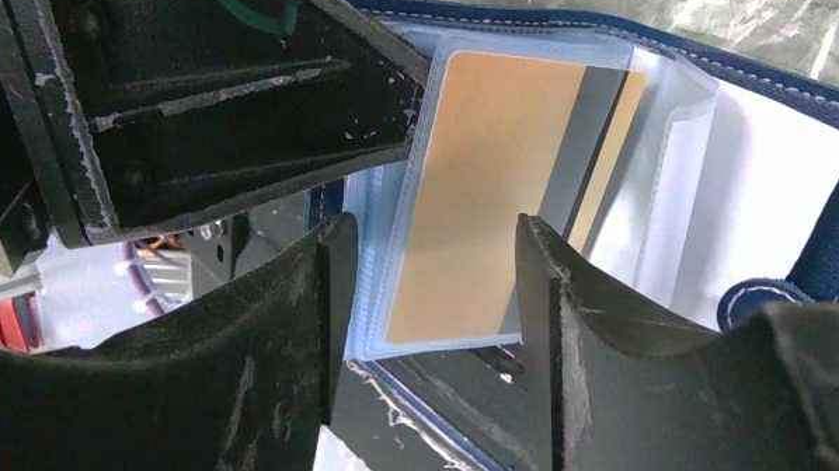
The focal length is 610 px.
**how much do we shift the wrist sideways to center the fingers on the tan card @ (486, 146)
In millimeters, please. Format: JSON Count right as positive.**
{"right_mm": 12}

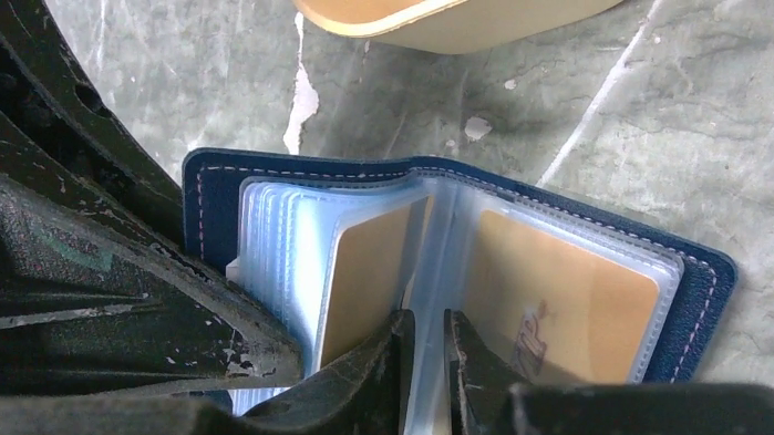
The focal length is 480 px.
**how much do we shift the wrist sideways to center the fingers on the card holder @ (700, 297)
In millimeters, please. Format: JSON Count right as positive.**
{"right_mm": 62}

